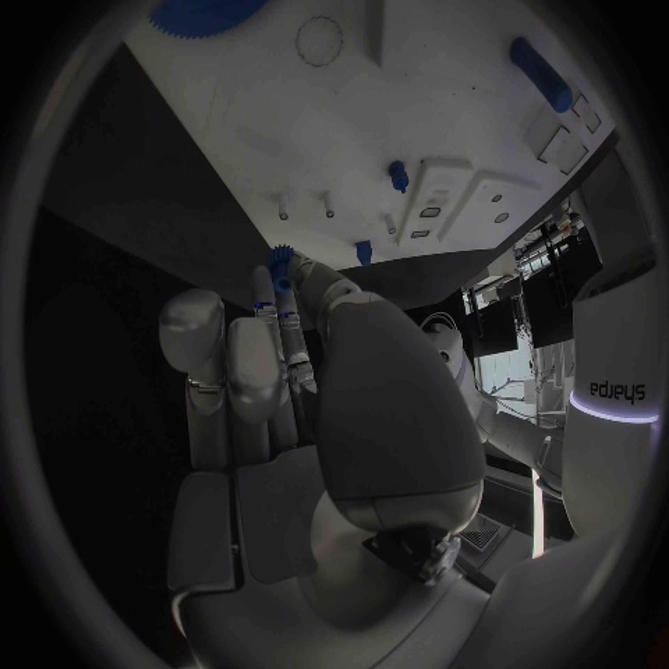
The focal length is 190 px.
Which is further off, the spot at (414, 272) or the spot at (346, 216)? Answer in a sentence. The more distant is the spot at (414, 272).
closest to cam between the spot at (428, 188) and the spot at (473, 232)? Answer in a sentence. That would be the spot at (428, 188).
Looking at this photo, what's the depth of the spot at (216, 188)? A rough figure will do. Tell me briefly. About 118 mm.
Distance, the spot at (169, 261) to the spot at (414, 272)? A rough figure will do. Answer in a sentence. I'd say 407 mm.
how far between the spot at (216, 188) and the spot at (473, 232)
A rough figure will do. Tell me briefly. Around 310 mm, point to point.
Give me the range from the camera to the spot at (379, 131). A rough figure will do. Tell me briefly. 98 mm or so.
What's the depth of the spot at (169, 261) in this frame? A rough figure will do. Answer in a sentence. The depth is 176 mm.
